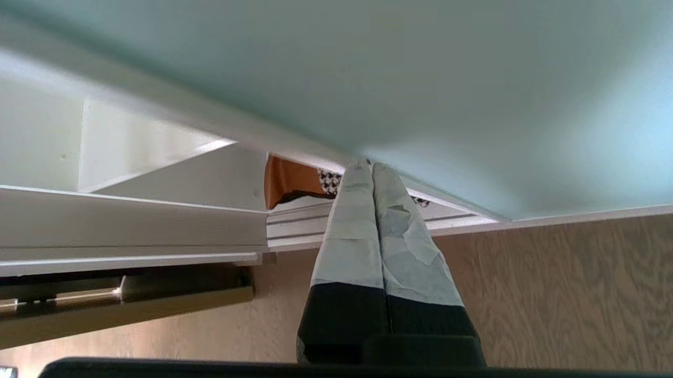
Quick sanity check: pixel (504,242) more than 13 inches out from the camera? Yes
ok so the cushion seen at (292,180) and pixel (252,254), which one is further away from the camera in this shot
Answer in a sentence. Ranking the cushion seen at (292,180) and pixel (252,254) by depth, the farther comes out as pixel (252,254).
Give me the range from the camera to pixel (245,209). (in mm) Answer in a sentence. Seen from the camera, pixel (245,209) lies at a depth of 873 millimetres.
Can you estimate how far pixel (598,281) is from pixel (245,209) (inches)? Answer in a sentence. Going straight from pixel (245,209) to pixel (598,281) covers 30.4 inches.
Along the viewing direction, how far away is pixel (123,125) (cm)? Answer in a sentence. Looking through the camera, pixel (123,125) is about 49.1 centimetres away.
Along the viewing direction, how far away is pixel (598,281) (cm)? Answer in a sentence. Pixel (598,281) sits 60.9 centimetres from the camera.
